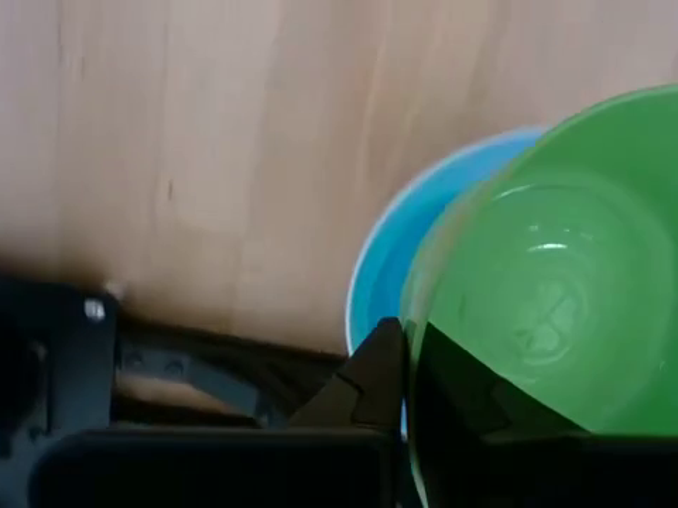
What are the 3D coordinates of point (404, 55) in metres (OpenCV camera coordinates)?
(0.031, -0.093, 0.213)

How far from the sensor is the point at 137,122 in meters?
0.22

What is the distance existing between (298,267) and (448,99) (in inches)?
4.52

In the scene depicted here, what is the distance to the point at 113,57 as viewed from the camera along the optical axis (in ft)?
0.70

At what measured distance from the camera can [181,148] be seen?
22.7 cm

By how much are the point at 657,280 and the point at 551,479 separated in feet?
0.44

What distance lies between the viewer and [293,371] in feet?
0.80

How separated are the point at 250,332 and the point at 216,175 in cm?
8.9

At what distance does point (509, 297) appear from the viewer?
0.471 feet

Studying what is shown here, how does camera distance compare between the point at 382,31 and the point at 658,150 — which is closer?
the point at 658,150

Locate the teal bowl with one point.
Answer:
(380, 268)

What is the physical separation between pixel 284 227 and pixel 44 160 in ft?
0.40

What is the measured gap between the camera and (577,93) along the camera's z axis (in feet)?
0.72

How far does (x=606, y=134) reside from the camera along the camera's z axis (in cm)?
11.5

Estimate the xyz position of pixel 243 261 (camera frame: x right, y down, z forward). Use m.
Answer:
(-0.051, 0.004, 0.247)

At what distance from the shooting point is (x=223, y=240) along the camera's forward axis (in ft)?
0.80

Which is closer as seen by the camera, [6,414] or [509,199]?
[509,199]

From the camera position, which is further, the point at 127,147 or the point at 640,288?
the point at 127,147
